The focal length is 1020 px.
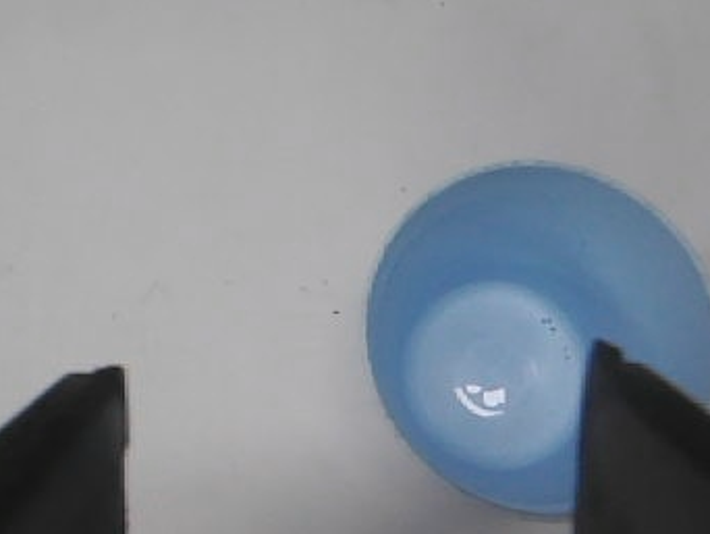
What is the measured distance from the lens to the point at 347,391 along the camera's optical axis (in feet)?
0.963

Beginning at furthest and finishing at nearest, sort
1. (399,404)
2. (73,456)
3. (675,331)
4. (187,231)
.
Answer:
(187,231)
(399,404)
(675,331)
(73,456)

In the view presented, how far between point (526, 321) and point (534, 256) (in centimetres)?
2.9

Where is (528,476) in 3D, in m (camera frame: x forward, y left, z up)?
(0.282, -0.047, -0.057)

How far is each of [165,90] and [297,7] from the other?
5.0cm

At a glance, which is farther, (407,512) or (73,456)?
(407,512)

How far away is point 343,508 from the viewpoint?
0.286m

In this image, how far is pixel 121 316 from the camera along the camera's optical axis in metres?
0.299

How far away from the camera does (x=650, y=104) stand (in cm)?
31.3

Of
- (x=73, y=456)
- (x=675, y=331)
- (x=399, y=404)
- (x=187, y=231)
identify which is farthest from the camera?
(x=187, y=231)

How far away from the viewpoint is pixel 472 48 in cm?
31.8

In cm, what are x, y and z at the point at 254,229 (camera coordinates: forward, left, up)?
(30.5, 3.0, 1.1)

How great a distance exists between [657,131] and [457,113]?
61mm

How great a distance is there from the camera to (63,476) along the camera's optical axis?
0.322 feet

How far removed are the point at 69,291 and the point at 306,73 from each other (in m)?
0.098

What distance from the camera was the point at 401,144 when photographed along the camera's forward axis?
1.019 feet

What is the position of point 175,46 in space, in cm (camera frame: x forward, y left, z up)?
(31.8, 5.7, 7.0)

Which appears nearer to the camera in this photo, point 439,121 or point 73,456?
point 73,456

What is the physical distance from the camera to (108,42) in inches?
12.54

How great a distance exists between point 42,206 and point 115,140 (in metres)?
0.029

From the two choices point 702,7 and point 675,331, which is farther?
point 702,7

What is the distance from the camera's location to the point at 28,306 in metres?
0.299
